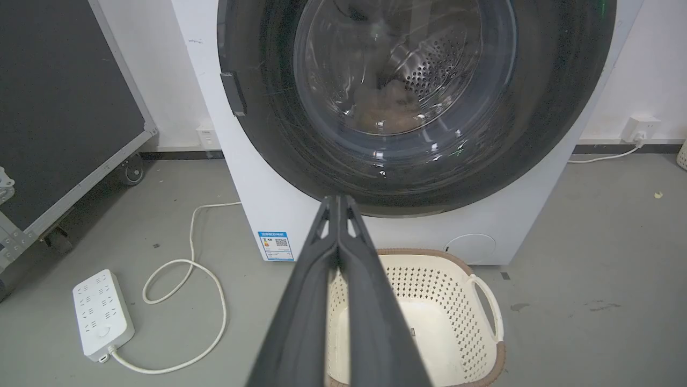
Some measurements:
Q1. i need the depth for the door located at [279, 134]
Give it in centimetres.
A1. 41.4 centimetres

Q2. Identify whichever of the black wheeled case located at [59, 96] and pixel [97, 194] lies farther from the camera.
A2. Pixel [97, 194]

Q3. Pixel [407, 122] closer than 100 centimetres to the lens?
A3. Yes

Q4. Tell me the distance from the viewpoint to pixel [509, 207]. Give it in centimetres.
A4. 51.0 centimetres

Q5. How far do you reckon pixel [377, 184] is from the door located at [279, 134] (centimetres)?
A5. 18.0 centimetres

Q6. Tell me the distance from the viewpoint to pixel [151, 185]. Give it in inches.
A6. 41.7 inches

